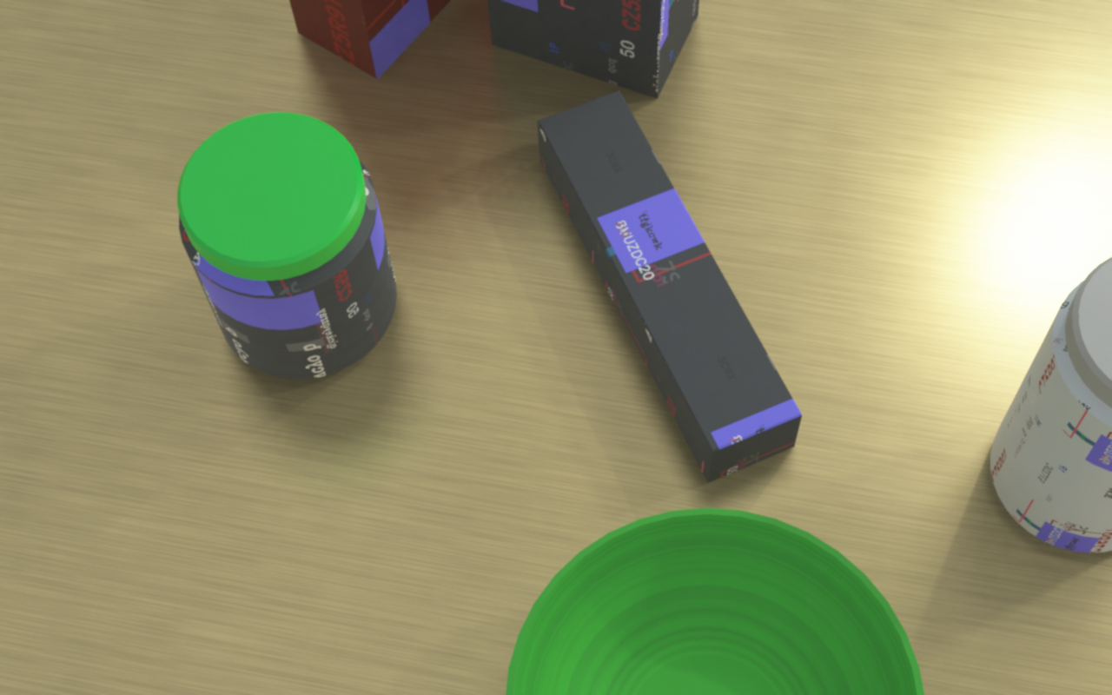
For this image, determine the depth of the jar @ [287, 244]. Use millimetres. It's roughly 696 millimeters from the lens.
distance from camera to the box @ [667, 287]? Use millimetres. The box @ [667, 287] sits about 762 millimeters away.
Camera distance of the spot at pixel [307, 322]? Use millimetres. Estimated at 733 millimeters.
Give me the direct distance from the jar @ [287, 244] to the box @ [667, 287]. Use millimetres. Just about 181 millimeters.
I need the depth offset of the spot at pixel [423, 135] relative to the spot at pixel [1049, 503], please. Use millimetres. It's 151 millimeters farther away.
